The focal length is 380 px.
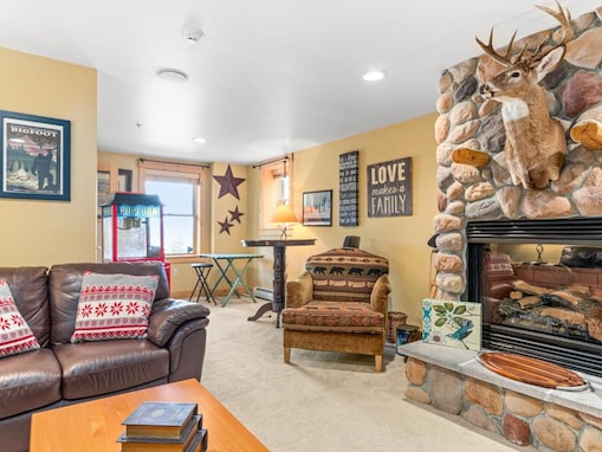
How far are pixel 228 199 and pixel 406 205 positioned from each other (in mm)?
3453

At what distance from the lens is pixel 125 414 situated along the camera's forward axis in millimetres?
1437

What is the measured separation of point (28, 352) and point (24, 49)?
1.96 meters

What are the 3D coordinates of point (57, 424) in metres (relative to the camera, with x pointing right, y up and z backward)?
(-0.89, -0.72, -1.37)

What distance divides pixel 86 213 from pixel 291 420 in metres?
2.10

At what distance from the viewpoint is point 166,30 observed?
89.3 inches

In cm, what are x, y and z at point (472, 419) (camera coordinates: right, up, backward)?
(99, -112, -214)

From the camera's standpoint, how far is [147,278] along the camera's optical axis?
255 cm

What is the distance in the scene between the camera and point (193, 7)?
6.72 ft

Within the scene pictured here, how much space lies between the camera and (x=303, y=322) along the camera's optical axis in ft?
10.1

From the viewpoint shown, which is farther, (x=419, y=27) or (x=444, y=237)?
(x=444, y=237)

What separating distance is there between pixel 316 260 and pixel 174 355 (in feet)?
6.10

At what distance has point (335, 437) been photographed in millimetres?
2013

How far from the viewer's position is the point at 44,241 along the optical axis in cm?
271

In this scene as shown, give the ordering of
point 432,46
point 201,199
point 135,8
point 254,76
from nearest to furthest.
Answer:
point 135,8, point 432,46, point 254,76, point 201,199

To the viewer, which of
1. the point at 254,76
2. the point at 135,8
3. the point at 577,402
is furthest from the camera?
the point at 254,76

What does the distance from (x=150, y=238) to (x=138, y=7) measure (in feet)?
11.2

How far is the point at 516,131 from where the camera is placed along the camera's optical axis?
81.6 inches

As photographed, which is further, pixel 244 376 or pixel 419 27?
pixel 244 376

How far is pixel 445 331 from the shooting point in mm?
2512

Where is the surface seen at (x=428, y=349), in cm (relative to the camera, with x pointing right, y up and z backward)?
(84, -81, -243)

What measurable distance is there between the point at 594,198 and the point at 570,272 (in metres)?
0.51

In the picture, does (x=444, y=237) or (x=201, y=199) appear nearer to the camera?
(x=444, y=237)
